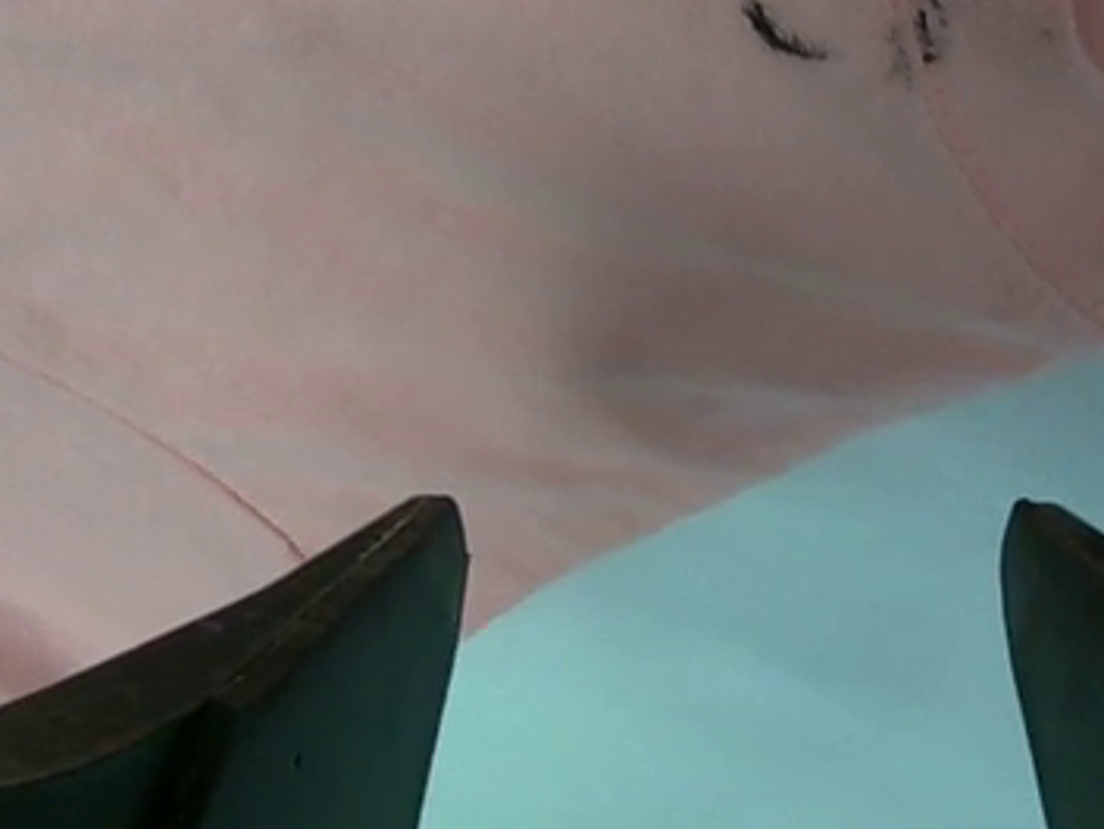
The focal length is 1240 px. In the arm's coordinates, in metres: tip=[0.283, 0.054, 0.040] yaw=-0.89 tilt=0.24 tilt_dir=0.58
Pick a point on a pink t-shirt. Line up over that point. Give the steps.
Pink t-shirt: at (539, 64)
Where the gripper would land: (724, 359)
Gap right in the picture ≈ -0.022 m
Gap up in the picture ≈ 0.045 m
Picture right, in the arm's axes = (cos(yaw), sin(yaw)) = (cos(-0.89), sin(-0.89)) = (0.629, -0.777)
Picture up, in the arm's axes = (-sin(yaw), cos(yaw)) = (0.777, 0.629)
Move = gap right × picture right + gap up × picture up = -0.022 × (0.629, -0.777) + 0.045 × (0.777, 0.629) = (0.021, 0.045) m
Goal = tip + move = (0.283, 0.054) + (0.021, 0.045) = (0.304, 0.099) m
Length of the move = √(0.021² + 0.045²) = 0.050 m
Already lined up (within 0.02 m)? 0.050 ≥ 0.02, so no
